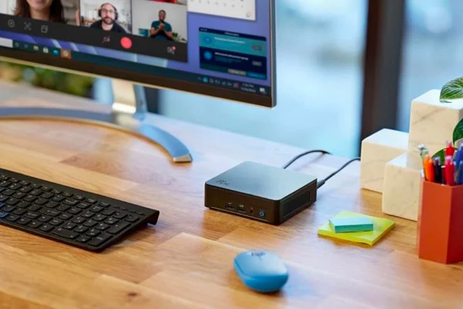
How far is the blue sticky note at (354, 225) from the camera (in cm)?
177.6
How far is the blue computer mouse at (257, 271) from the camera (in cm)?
163.1
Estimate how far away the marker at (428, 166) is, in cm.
168.4
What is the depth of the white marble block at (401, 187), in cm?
182.3
